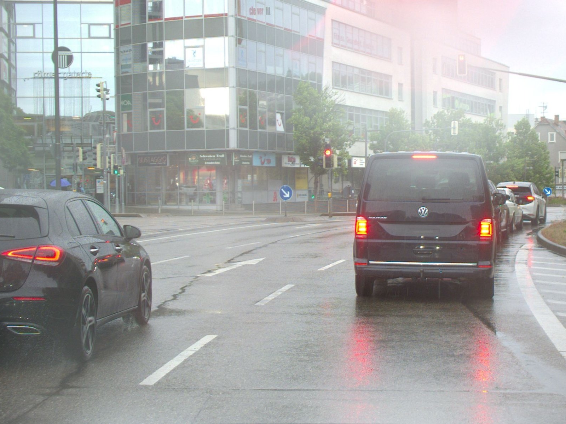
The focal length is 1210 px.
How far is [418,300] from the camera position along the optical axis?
1550 centimetres

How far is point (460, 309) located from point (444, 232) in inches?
39.0

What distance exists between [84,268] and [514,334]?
5040 mm

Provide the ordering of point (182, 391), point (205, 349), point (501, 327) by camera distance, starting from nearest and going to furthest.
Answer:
point (182, 391) → point (205, 349) → point (501, 327)

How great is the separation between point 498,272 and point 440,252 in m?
0.77

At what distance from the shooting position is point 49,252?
9.46 meters

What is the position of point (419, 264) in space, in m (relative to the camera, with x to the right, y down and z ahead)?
(1.74, 0.66, 15.40)

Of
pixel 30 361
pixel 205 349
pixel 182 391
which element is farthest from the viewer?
pixel 205 349

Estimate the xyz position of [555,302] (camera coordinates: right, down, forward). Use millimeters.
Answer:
(3511, 1158, 15583)

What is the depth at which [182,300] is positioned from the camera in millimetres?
15630

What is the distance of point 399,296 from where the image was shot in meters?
15.8

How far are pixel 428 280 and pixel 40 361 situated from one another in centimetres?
712

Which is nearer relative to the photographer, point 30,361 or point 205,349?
point 30,361

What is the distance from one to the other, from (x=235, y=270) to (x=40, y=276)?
11.2 m

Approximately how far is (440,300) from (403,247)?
871 mm

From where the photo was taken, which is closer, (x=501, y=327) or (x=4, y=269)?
(x=4, y=269)

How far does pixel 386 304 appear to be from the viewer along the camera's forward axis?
1553cm

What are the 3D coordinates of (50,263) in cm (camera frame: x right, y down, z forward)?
(-179, 40, 935)

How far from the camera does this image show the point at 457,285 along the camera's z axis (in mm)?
15334

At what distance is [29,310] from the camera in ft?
30.2

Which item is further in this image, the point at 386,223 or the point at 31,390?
the point at 386,223

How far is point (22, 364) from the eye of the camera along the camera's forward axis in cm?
969

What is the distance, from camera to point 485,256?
15336 millimetres
